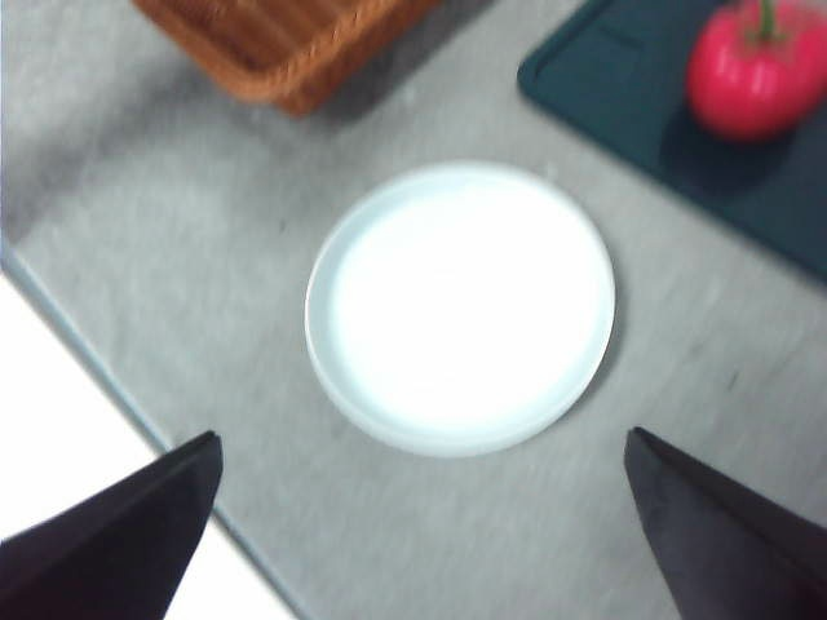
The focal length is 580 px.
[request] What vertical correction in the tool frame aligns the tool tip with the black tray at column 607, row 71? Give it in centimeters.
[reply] up by 7.8
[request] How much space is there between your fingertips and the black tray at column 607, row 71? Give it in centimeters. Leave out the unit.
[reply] 36.5
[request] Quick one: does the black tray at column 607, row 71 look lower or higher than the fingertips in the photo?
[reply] higher
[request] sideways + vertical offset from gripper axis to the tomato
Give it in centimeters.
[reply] right by 18.1 / up by 7.7
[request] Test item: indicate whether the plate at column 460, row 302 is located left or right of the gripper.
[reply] right
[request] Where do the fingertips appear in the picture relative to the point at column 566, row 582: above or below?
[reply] above
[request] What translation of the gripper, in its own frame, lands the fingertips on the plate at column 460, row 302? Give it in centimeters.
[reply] right by 2.3 / down by 5.6 / forward by 23.6
